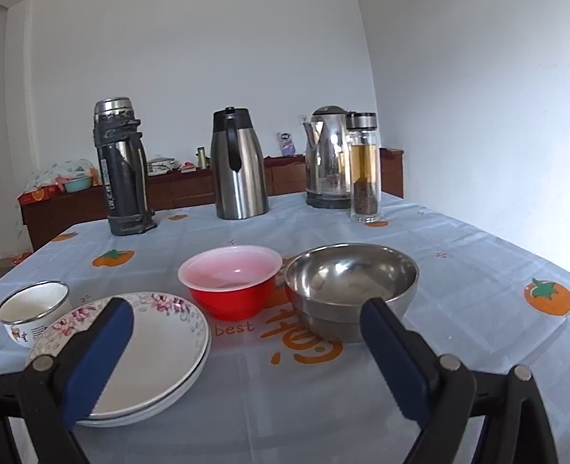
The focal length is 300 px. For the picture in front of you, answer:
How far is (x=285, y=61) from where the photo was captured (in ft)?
8.044

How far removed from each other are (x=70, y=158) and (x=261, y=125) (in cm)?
193.8

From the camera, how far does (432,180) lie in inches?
84.45

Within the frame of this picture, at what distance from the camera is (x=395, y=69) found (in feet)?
7.306

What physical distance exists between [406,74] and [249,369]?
2595 millimetres

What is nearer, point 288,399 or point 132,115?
point 288,399

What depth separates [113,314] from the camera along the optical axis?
0.298 ft

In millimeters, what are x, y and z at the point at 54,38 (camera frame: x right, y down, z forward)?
(-2317, -2023, 1867)

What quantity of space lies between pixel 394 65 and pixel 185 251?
101.05 inches

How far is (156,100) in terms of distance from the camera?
233.9 cm

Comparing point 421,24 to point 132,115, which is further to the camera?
point 421,24

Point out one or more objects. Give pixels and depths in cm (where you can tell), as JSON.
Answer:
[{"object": "stainless steel bowl", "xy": [350, 290], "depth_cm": 29.9}, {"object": "steel kettle", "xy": [326, 159], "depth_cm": 70.3}, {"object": "red plastic bowl", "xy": [230, 285]}, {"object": "glass tea bottle", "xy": [365, 169]}]

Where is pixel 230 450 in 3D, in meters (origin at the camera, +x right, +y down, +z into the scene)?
(-0.030, 0.145, 0.155)

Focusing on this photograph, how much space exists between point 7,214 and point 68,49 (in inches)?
77.09

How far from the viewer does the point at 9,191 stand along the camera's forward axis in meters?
2.168

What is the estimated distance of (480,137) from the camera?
5.064 ft

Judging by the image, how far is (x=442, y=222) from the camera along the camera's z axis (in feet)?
1.775

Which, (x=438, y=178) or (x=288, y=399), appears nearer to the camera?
(x=288, y=399)
